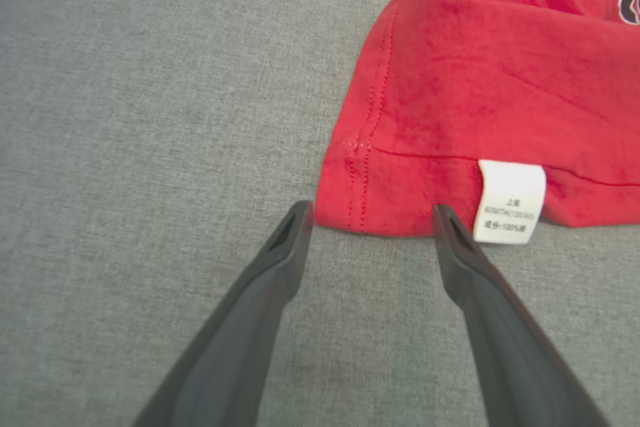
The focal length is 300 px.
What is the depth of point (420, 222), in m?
0.110
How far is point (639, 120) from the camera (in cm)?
13.2
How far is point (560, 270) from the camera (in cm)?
12.0
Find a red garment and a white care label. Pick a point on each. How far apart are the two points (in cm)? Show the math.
Red garment: pixel (585, 79), depth ≈ 12.2 cm
White care label: pixel (514, 181), depth ≈ 10.3 cm
Gap in the image plane ≈ 6.0 cm
Depth gap = 12.2 - 10.3 = 1.9 cm
Straight-line distance = √(gap in the image plane² + depth gap²) = √(6.0² + 1.9²) = 6.3 cm
